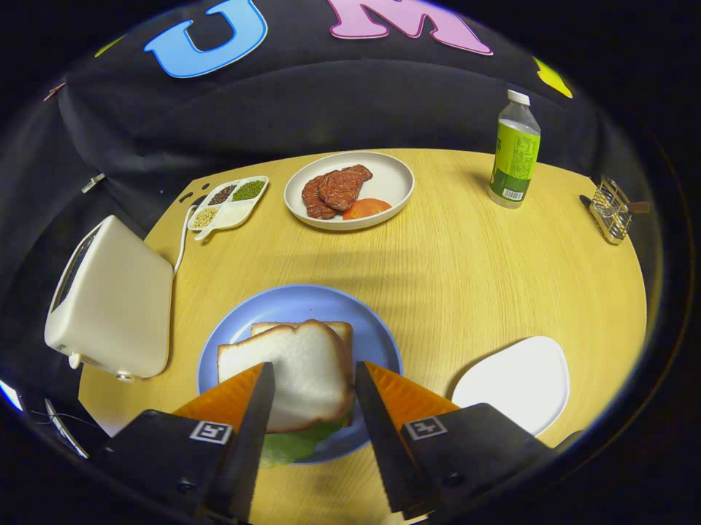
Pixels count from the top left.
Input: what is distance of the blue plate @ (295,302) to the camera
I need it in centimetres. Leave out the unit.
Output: 23.6
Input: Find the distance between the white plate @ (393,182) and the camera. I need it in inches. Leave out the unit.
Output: 14.3
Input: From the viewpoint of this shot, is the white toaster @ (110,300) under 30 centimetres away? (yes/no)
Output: Yes
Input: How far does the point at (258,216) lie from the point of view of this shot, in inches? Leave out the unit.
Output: 14.9
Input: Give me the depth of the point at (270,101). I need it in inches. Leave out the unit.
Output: 15.5
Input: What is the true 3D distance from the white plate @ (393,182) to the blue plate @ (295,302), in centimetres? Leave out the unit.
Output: 26.4
